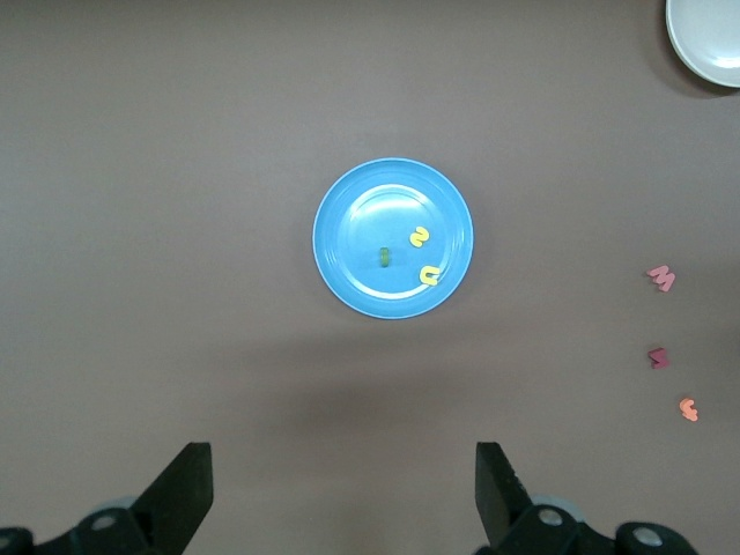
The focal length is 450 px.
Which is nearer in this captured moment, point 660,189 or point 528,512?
point 528,512

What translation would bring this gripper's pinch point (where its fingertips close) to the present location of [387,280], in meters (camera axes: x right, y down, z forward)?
(0.029, -0.065, 0.412)

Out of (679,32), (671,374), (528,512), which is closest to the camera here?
(528,512)

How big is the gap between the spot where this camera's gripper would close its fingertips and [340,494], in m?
0.505

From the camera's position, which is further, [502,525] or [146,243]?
[146,243]

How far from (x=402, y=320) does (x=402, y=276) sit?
0.059 meters

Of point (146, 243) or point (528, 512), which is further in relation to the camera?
point (146, 243)

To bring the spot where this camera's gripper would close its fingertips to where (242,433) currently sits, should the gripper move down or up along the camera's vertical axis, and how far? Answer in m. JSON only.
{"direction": "down", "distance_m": 0.140}

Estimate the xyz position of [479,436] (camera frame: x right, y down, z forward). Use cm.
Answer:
(14.4, 21.0, 61.0)

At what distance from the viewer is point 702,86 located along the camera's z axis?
0.568 m

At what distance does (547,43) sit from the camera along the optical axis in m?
0.557

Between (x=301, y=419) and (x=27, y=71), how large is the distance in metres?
0.551

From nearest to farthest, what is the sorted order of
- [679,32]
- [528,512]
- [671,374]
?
[528,512], [679,32], [671,374]

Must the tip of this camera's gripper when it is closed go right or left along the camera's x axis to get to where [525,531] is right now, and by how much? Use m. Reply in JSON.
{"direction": "right", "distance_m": 0.044}

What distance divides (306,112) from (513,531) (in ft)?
1.779

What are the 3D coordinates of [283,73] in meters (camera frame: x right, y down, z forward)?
(-0.111, -0.259, 0.552)

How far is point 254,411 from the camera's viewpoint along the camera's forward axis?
597 millimetres

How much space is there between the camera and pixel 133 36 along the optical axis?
542 mm

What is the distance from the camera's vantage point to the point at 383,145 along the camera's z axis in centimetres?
56.5

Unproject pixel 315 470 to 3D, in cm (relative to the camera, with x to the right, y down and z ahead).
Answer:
(-8.0, 25.6, 60.9)

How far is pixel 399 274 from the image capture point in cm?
57.6

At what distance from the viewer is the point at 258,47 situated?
548mm

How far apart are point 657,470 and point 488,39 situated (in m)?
0.625

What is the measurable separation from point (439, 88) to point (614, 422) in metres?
0.506

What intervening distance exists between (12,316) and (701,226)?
0.909 metres

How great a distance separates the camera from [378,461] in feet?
2.000

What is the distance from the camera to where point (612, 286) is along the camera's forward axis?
593mm
